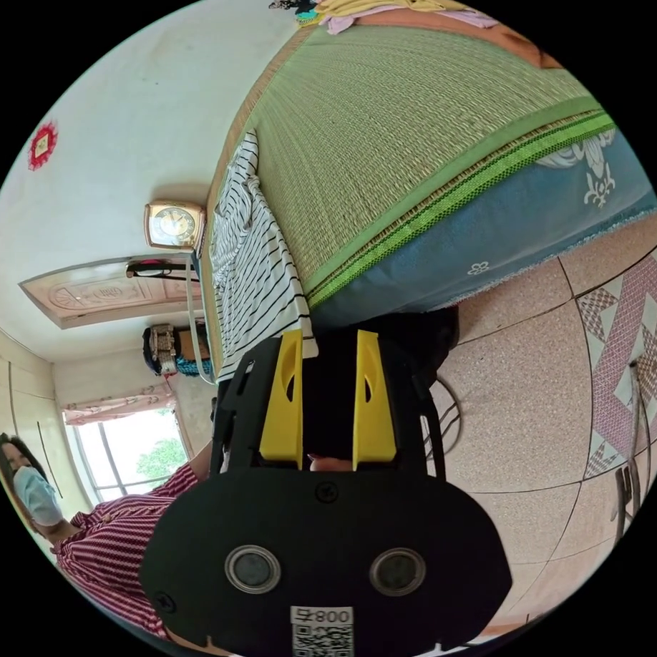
What is the depth value of the surface at (451, 386) in centimeters?
52.2cm
how far behind the surface at (269, 239), depth-wise, is the surface at (157, 409) in centimeters?
157.4cm
Does the surface at (439, 188) appear closer to the camera than the surface at (167, 448) in this picture? Yes or no?
yes
For this image, is the surface at (464, 229) less than 20cm away from the camera? Yes or no?
yes
Could you tell me how far apart the surface at (167, 448) and the surface at (439, 188) really are in centimeters?
332.6cm
Depth to the surface at (200, 277), please. Answer in centimeters.
100.4cm
